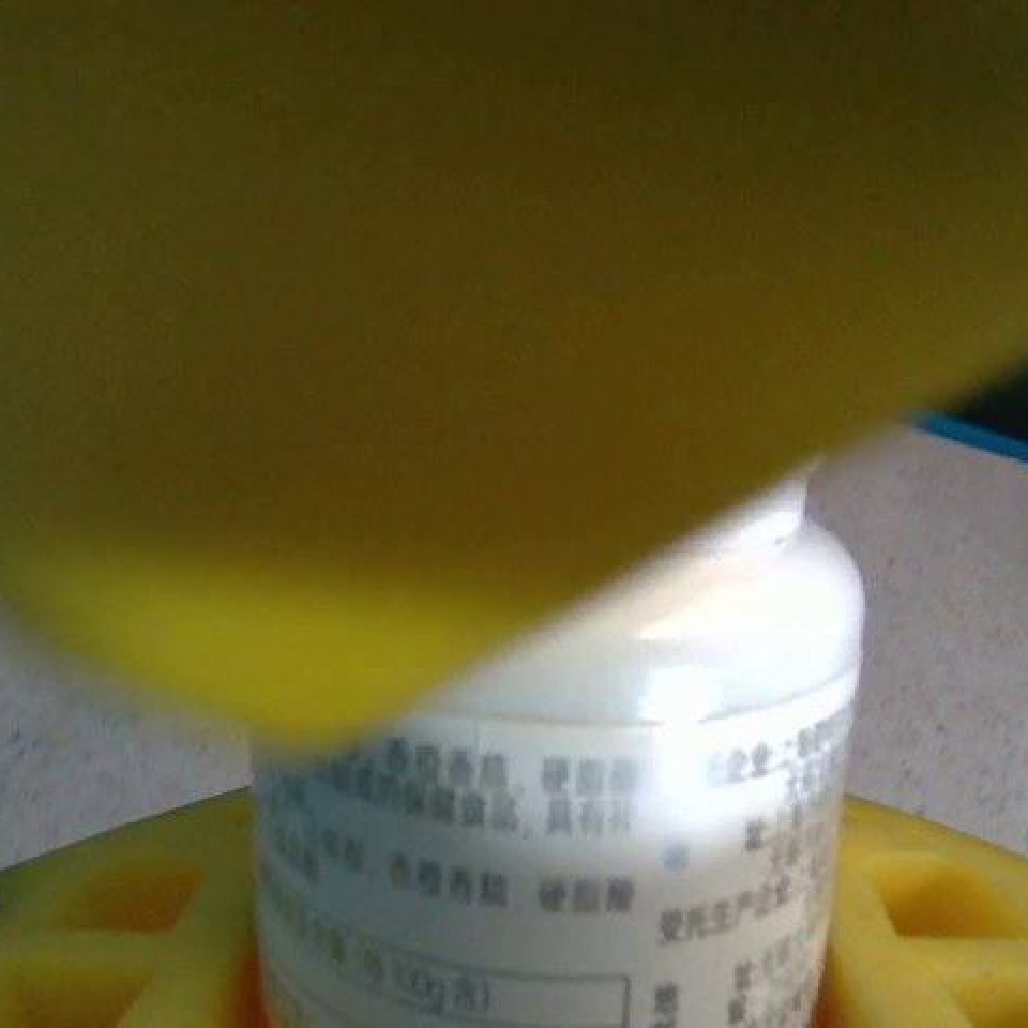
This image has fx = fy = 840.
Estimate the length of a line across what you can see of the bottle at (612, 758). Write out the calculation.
True size ≈ 4.1 cm
Edge pixels: (253, 758), (847, 758)
Size in pixels = 847 − 253 = 594 px
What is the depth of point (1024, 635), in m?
0.404
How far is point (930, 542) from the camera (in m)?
0.462
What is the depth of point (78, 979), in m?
0.056
